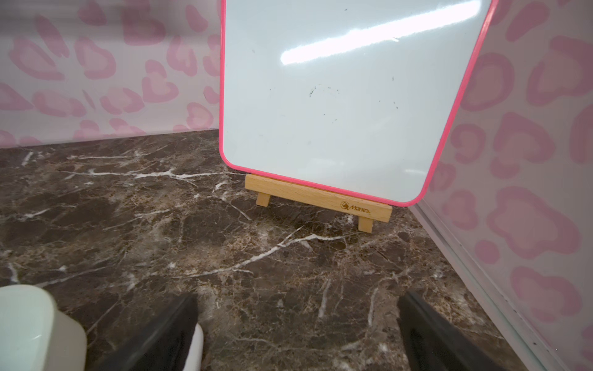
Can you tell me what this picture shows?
A white board with a pink edge stands in a wooden holder on a dark marbled surface, with pink-patterned walls around it and dark gripper fingers in the foreground.

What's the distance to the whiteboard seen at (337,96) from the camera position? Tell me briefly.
About 0.245 m from the camera.

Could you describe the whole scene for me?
A glossy white board with a pink border sits upright in a light wooden base on a brown marble-look surface with pale veins. The walls behind and to the right are pale pink with darker pink blotchy spots. Two dark, blurry gripper fingers reach in from the bottom, and white rounded objects are partly visible at the lower left.

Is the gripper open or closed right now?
It's open.

